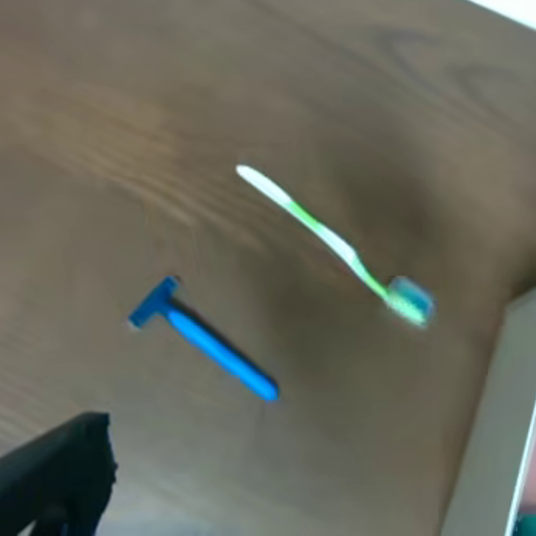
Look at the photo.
Q: From where this photo was taken, how far away is the green-and-white toothbrush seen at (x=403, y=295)? Tell me briefly.
A: Looks like 0.391 meters.
Q: Tell me the sideways distance I'd have to cover to line up with the green-and-white toothbrush. Tell me briefly.
A: Something like 0.047 meters right.
